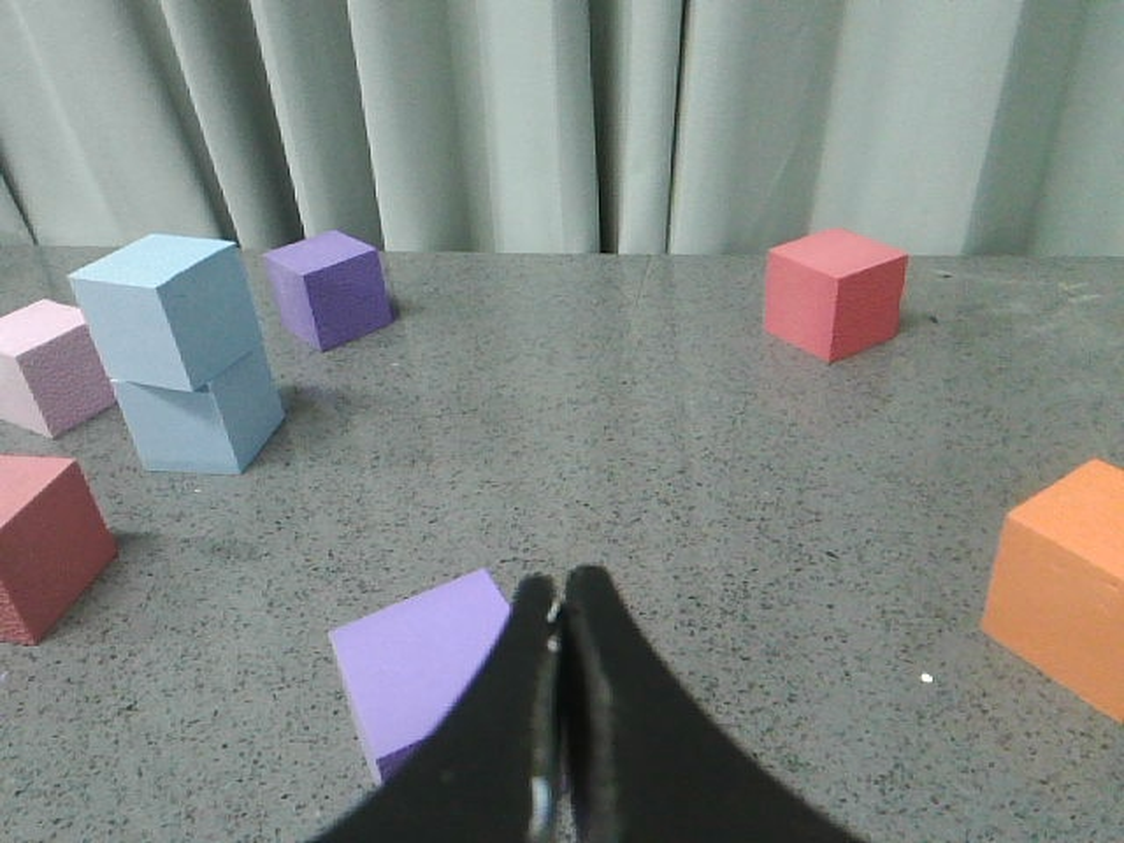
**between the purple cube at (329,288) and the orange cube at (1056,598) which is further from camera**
purple cube

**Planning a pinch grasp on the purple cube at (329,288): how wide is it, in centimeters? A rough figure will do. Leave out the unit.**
8

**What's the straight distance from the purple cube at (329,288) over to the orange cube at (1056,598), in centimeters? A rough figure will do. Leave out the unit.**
47

